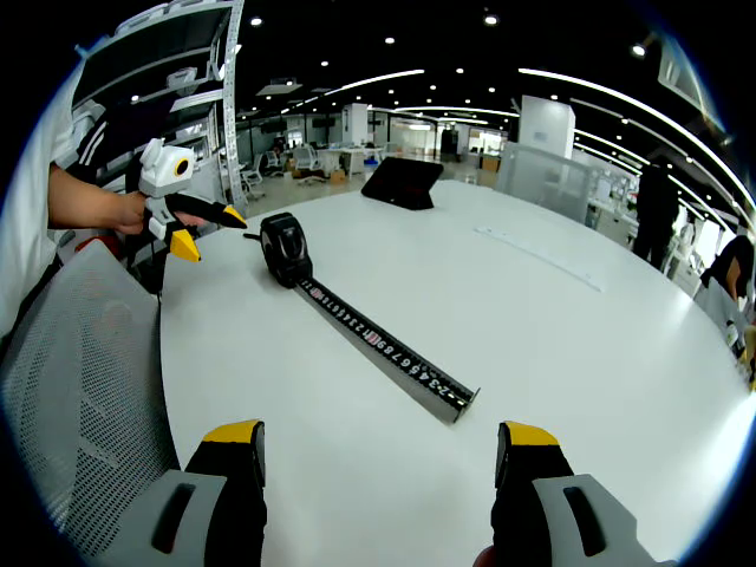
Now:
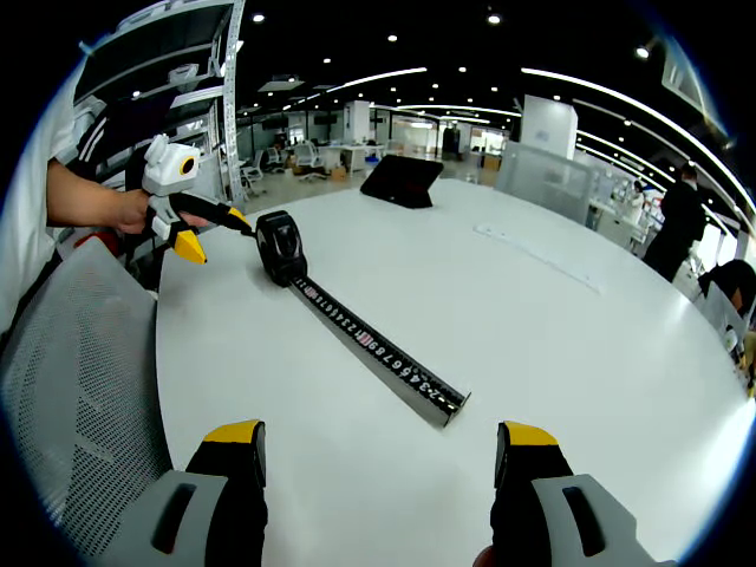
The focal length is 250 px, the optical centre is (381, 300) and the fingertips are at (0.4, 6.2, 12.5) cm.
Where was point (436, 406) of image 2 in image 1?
[446, 403]
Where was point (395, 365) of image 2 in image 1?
[403, 363]
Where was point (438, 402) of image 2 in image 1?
[448, 398]
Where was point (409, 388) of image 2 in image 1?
[418, 385]
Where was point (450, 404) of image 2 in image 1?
[460, 400]
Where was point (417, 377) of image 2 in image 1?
[426, 374]
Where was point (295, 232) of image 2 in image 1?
[300, 233]
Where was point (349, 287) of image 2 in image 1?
[353, 287]
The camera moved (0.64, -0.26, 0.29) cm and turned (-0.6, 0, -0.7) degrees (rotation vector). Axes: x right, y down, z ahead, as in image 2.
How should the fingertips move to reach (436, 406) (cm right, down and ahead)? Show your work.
Match in image 1: (446, 403)
Lens distortion: small
Corrected for the turn = (446, 403) rotated by (0.6, 0, 0.7) degrees = (444, 401)
Shift in x = 444 - 436 = 8 px, too small to triangulate
Depth ≈ 16.4 cm
Right of the camera ≈ 3.9 cm
Down from the camera ≈ 7.6 cm
Offset = (right, down, depth) - fingertips = (3.9, 7.6, 16.4) - (0.4, 6.2, 12.5) = (3.5, 1.4, 3.9) cm
Between the fingers? no
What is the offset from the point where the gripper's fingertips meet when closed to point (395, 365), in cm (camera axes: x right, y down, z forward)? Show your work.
Match in image 1: (403, 363)
Lens distortion: small
Corrected for the turn = (403, 363) rotated by (0.6, 0, 0.7) degrees = (402, 360)
Shift in x = 402 - 395 = 7 px, too small to triangulate
Depth ≈ 19.6 cm
Right of the camera = (x - centre x) · depth / focal length = (395 - 381) · 19.6 / 250 = 1.1 cm
Down from the camera = (y - centre y) · depth / focal length = (365 - 300) · 19.6 / 250 = 5.1 cm
Offset = (right, down, depth) - fingertips = (1.1, 5.1, 19.6) - (0.4, 6.2, 12.5) = (0.7, -1.1, 7.1) cm
Between the fingers? no
